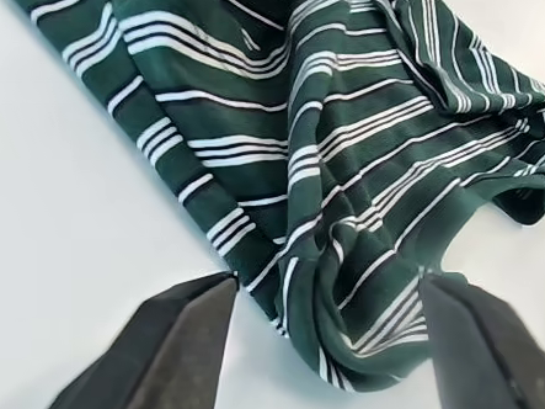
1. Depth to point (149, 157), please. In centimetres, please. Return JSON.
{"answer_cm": 14.4}
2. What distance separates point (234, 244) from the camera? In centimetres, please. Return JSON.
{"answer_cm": 13.9}
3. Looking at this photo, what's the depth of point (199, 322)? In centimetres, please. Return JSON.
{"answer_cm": 7.6}
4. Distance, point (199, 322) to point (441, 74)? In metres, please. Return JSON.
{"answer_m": 0.234}
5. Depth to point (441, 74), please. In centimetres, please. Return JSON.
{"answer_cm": 24.2}
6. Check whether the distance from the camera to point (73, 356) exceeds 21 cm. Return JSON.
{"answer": false}
